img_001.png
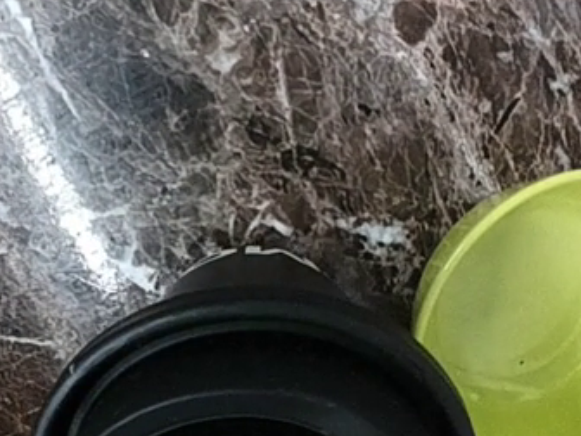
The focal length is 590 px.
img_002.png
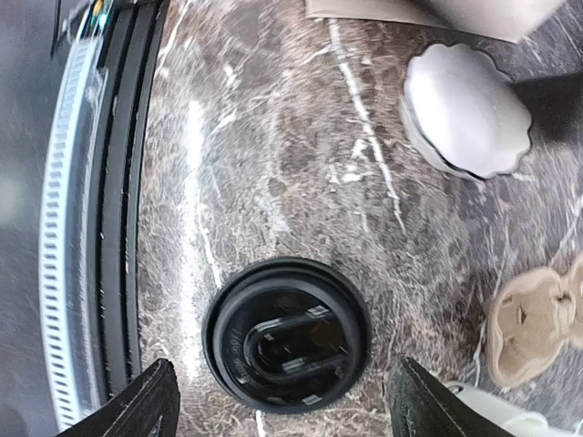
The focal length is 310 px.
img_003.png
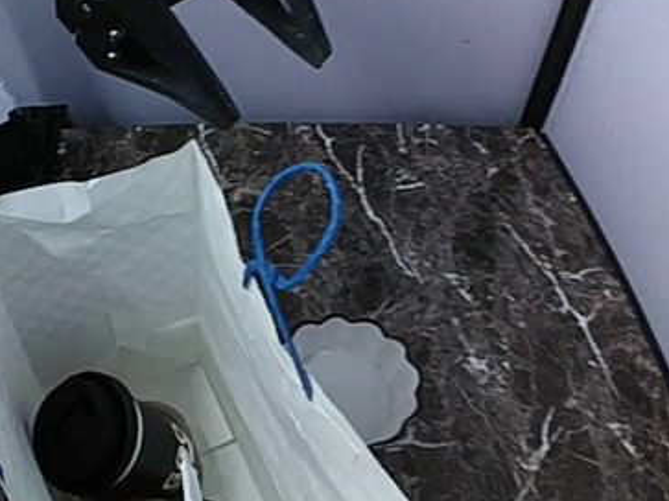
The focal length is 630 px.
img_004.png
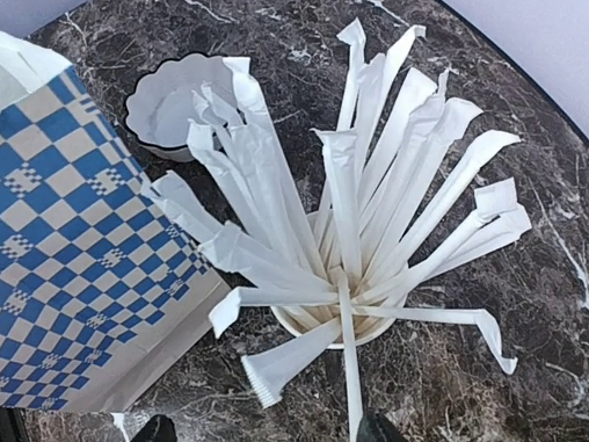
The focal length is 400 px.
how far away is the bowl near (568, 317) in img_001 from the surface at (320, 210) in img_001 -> 107 millimetres.
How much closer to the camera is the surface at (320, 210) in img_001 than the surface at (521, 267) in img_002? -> 45 millimetres.
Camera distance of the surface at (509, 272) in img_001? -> 209 millimetres.
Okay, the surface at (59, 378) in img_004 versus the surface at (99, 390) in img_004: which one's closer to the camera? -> The surface at (59, 378) in img_004.
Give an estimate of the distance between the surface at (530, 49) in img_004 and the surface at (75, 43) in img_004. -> 676 millimetres.
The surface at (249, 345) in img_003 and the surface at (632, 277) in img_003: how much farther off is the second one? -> 419 millimetres.
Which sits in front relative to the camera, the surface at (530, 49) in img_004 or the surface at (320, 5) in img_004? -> The surface at (530, 49) in img_004.
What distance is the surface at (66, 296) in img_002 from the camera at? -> 259 millimetres.
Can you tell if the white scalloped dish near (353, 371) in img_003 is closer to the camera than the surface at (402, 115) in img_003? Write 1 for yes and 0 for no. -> 1
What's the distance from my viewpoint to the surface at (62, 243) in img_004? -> 146 millimetres.
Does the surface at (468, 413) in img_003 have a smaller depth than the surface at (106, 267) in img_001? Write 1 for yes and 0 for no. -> 0
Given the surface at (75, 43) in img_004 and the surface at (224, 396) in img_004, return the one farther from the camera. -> The surface at (75, 43) in img_004.
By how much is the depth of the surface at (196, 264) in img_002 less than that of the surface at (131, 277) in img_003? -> 190 millimetres.
